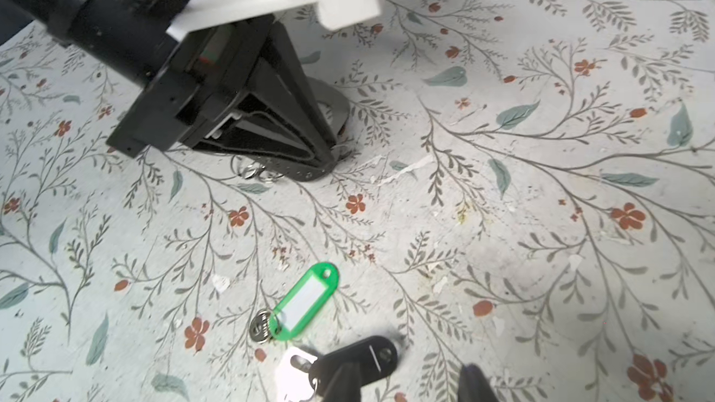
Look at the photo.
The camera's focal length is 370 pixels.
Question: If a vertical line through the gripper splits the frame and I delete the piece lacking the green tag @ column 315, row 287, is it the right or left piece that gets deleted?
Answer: Right

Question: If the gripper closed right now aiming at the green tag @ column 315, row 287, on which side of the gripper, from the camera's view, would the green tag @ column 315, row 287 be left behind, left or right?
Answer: Left

